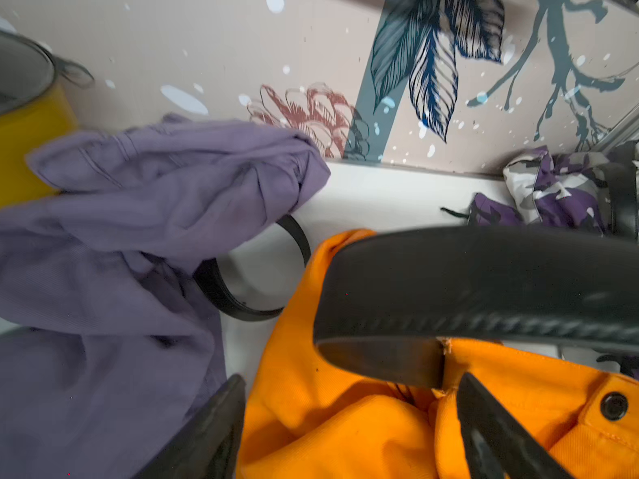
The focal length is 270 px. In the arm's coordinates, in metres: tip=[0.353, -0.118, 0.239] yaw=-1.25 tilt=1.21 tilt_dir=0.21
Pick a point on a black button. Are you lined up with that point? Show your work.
Black button: at (615, 402)
Spot straight below the gripper: (290, 441)
Error right in the picture ≈ 0.208 m
Error up in the picture ≈ 0.016 m
Picture right, in the arm's axes = (cos(yaw), sin(yaw)) = (cos(-1.25), sin(-1.25)) = (0.315, -0.949)
Picture up, in the arm's axes = (-sin(yaw), cos(yaw)) = (0.949, 0.315)
Move = error right * picture right + error up * picture up = 0.208 * (0.315, -0.949) + 0.016 * (0.949, 0.315) = (0.081, -0.192) m
Target = tip + move = (0.353, -0.118) + (0.081, -0.192) = (0.434, -0.310) m
Distance to move = sqrt(0.081^2 + (-0.192)^2) = 0.208 m
Lined up (within 0.02 m)? 0.208 >= 0.02, so no
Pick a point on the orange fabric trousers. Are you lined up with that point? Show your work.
Orange fabric trousers: at (330, 422)
Spot straight below the gripper: (290, 441)
Error right in the picture ≈ 0.025 m
Error up in the picture ≈ 0.010 m
Picture right, in the arm's axes = (cos(yaw), sin(yaw)) = (cos(-1.25), sin(-1.25)) = (0.315, -0.949)
Picture up, in the arm's axes = (-sin(yaw), cos(yaw)) = (0.949, 0.315)
Move = error right * picture right + error up * picture up = 0.025 * (0.315, -0.949) + 0.010 * (0.949, 0.315) = (0.017, -0.021) m
Target = tip + move = (0.353, -0.118) + (0.017, -0.021) = (0.370, -0.139) m
Distance to move = sqrt(0.017^2 + (-0.021)^2) = 0.027 m
Lined up (within 0.02 m)? 0.027 >= 0.02, so no
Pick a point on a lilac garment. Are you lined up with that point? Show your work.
Lilac garment: at (84, 388)
Spot straight below the gripper: (290, 441)
Error right in the picture ≈ -0.160 m
Error up in the picture ≈ 0.030 m
Picture right, in the arm's axes = (cos(yaw), sin(yaw)) = (cos(-1.25), sin(-1.25)) = (0.315, -0.949)
Picture up, in the arm's axes = (-sin(yaw), cos(yaw)) = (0.949, 0.315)
Move = error right * picture right + error up * picture up = -0.160 * (0.315, -0.949) + 0.030 * (0.949, 0.315) = (-0.022, 0.161) m
Target = tip + move = (0.353, -0.118) + (-0.022, 0.161) = (0.331, 0.043) m
Distance to move = sqrt((-0.022)^2 + 0.161^2) = 0.162 m
Lined up (within 0.02 m)? 0.162 >= 0.02, so no
